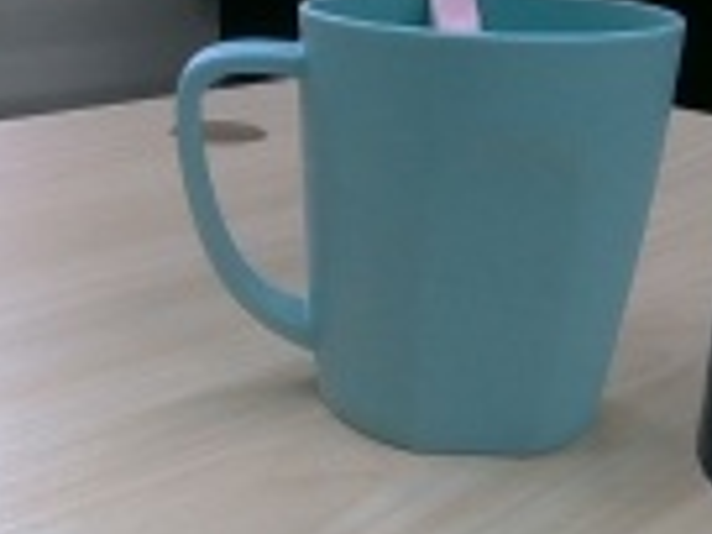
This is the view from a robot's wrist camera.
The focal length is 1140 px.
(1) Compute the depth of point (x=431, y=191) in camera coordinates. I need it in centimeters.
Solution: 24.9 cm
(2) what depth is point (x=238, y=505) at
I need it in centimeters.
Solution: 25.0 cm
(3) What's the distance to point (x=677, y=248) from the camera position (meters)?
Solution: 0.438 m
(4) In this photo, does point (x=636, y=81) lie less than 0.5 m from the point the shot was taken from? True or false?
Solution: True
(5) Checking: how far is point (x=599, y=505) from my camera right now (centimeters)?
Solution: 26.4 cm
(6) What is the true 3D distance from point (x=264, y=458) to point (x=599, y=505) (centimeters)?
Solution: 7.5 cm
